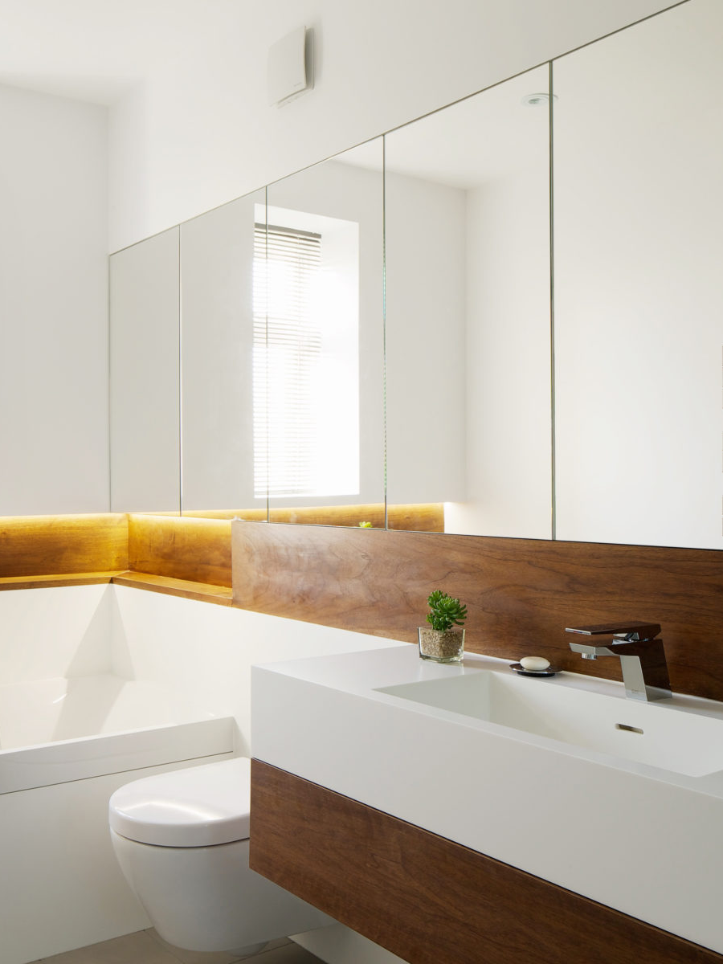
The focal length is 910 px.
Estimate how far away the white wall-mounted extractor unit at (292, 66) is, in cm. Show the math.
Opposite edges: (291, 31), (292, 97)
Real span ~ 17.8 cm
Span in the image = sqrt((292 - 291)**2 + (97 - 31)**2) = 66 px
Depth = focal length * real span / span in the image = 910 * 17.8 / 66 = 245.4 cm
